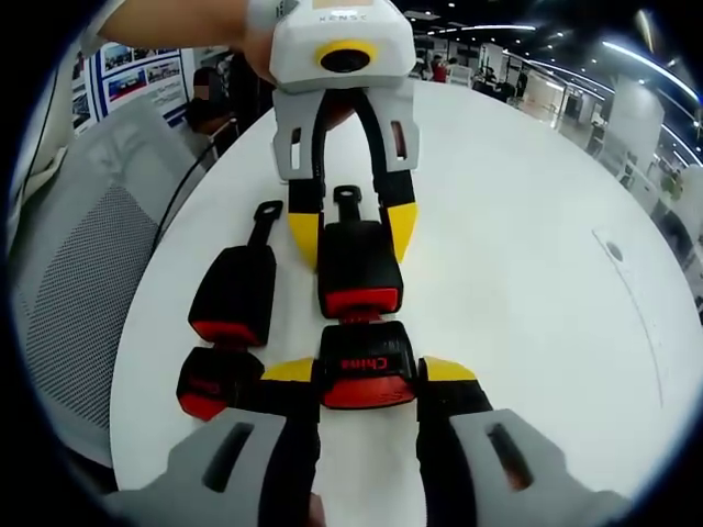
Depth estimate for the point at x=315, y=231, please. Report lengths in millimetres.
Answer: around 150 millimetres
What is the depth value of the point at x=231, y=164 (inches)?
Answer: around 13.1 inches
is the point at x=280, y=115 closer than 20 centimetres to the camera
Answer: yes
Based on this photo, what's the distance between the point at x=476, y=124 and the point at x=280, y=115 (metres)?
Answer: around 0.489 metres
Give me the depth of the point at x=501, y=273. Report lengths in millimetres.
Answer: around 180 millimetres
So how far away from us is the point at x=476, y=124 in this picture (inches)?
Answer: around 16.3 inches
